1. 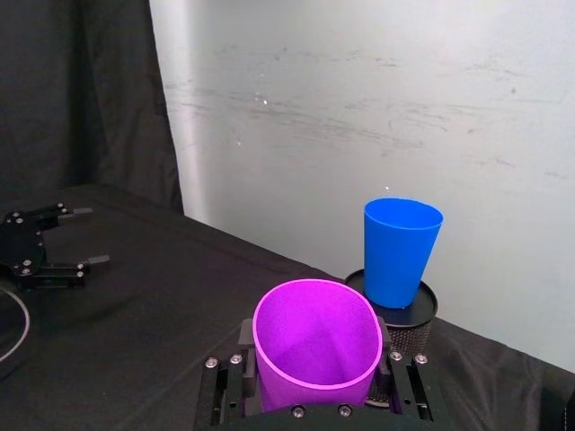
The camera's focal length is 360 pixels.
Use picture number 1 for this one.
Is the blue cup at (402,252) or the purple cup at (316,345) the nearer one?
The purple cup.
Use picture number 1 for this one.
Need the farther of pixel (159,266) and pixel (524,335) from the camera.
Looks like pixel (524,335).
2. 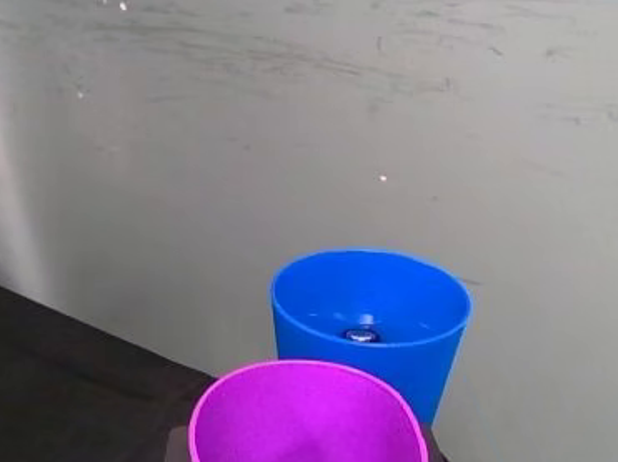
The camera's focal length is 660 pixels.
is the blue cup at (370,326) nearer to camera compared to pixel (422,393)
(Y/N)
N
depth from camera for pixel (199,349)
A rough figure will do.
Somewhere near 912 mm.
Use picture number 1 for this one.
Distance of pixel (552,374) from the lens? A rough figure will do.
It's 363 mm away.
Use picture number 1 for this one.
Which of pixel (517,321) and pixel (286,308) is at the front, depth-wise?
Pixel (286,308) is closest.
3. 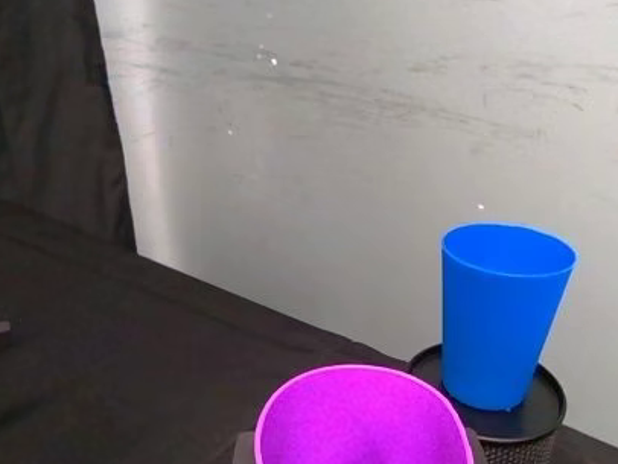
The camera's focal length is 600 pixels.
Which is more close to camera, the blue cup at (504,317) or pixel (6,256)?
The blue cup at (504,317) is closest.
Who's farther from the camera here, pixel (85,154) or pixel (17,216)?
That's pixel (85,154).
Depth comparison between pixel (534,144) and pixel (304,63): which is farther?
Probably pixel (304,63).
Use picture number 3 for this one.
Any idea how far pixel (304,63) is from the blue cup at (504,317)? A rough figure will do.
approx 619 mm
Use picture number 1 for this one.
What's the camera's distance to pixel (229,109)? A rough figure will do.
The depth is 913 mm.
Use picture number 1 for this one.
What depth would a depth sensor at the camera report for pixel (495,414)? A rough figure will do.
The depth is 320 mm.
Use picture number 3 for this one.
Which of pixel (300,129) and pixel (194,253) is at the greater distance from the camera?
That's pixel (194,253).
